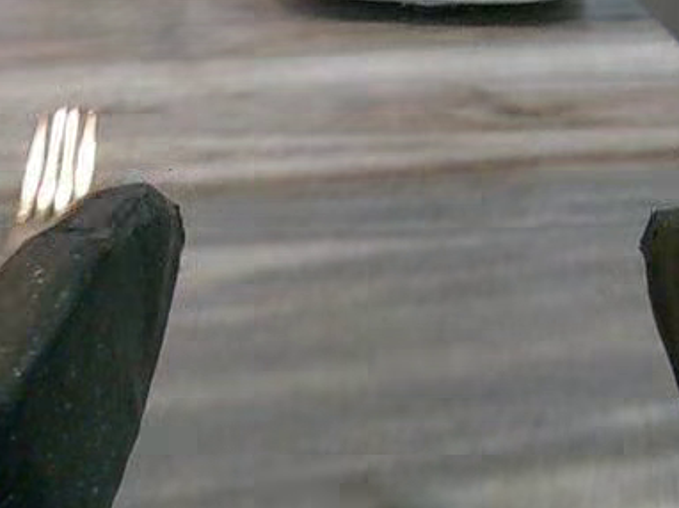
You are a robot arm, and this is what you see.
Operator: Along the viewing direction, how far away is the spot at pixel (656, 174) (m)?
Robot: 0.268
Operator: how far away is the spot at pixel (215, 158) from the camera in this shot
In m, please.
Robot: 0.284
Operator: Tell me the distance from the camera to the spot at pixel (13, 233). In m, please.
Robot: 0.242
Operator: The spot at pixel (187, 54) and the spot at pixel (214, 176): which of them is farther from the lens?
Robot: spot at pixel (187, 54)
